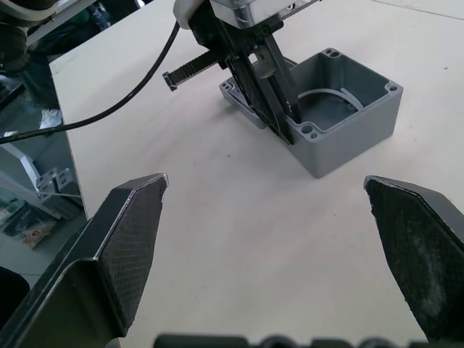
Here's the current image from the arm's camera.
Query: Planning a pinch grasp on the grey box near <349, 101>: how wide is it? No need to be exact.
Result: around 7 cm
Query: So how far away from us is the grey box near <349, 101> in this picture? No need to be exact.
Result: around 23 cm
